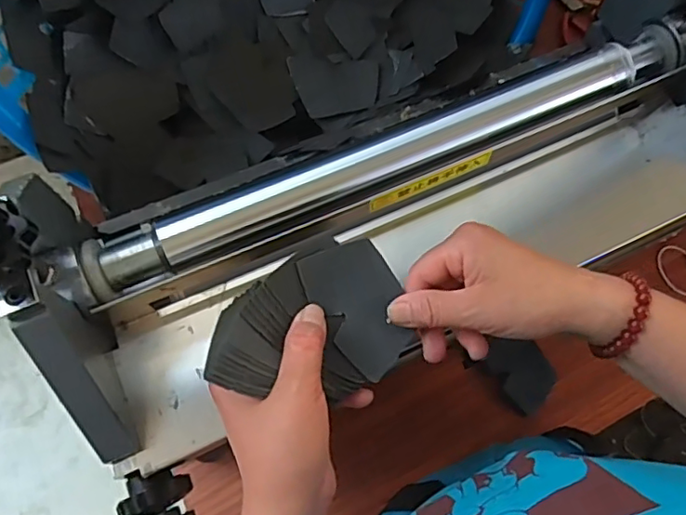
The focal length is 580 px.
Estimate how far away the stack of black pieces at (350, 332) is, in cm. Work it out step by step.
Edges: (210, 341), (417, 340)
Real size ≈ 12.2 cm
Size in the image = √((417 − 210)² + (341 − 340)²) = 207 px
Depth = focal length × real size / size in the image = 580 × 12.2 / 207 = 34.2 cm
